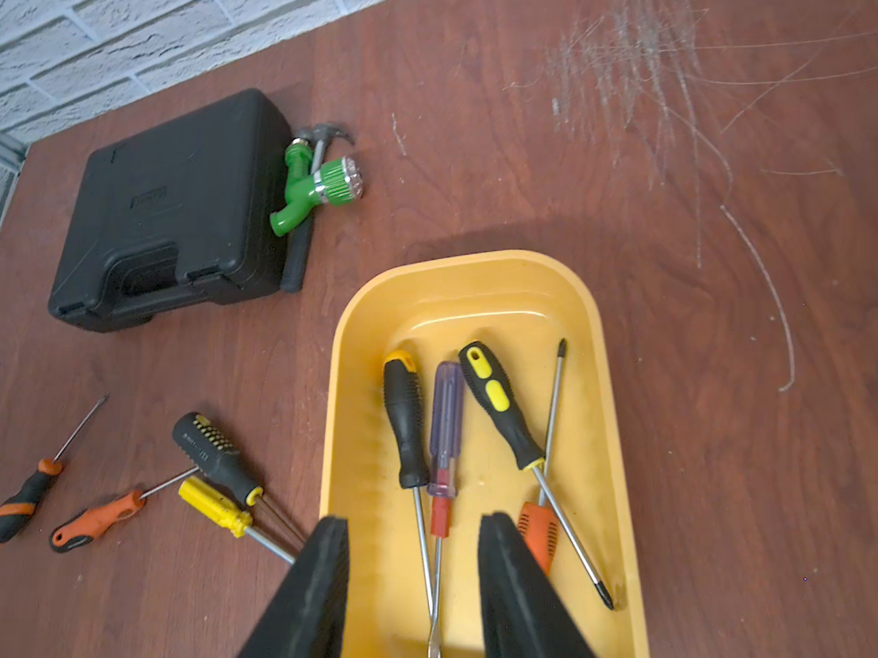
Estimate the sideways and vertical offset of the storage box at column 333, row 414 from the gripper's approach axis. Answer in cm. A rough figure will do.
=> 5 to the left; 10 down
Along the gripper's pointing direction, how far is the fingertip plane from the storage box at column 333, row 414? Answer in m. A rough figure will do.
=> 0.15
